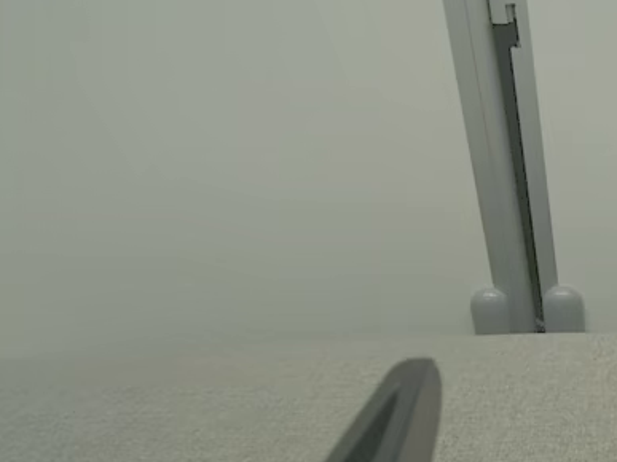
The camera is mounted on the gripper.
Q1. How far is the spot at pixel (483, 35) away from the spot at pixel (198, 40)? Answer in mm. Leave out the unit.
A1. 256

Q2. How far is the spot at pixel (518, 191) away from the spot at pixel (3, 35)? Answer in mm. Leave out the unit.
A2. 490

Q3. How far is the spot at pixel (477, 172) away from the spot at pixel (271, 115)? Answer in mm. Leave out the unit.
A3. 194

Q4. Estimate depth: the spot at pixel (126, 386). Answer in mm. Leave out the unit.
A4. 491

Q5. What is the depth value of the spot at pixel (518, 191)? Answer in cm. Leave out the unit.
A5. 73.0

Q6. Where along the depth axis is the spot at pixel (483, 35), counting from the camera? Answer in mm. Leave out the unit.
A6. 680

